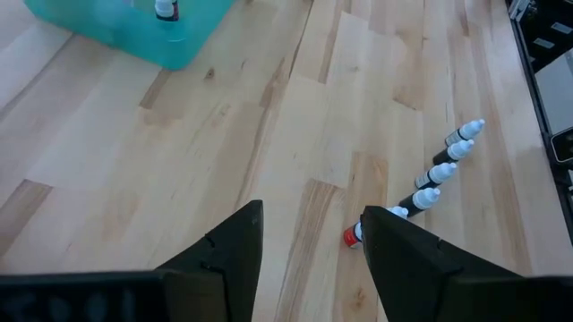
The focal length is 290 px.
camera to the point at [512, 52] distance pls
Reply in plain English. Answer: From where the picture was taken, the point at [512, 52] is about 48.6 cm away.
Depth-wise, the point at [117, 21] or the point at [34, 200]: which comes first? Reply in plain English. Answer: Of the point at [117, 21] and the point at [34, 200], the one in front from the camera's view is the point at [34, 200].
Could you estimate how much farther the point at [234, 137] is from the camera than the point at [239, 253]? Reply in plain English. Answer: The camera's distance to the point at [234, 137] is greater than its distance to the point at [239, 253] by 21.5 cm.
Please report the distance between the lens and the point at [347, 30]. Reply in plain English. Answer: The distance from the camera to the point at [347, 30] comes out to 40.5 cm.
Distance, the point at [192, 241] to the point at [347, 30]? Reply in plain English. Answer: Measured point to point, the point at [192, 241] and the point at [347, 30] are 34.2 cm apart.
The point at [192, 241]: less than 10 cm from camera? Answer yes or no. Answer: No.
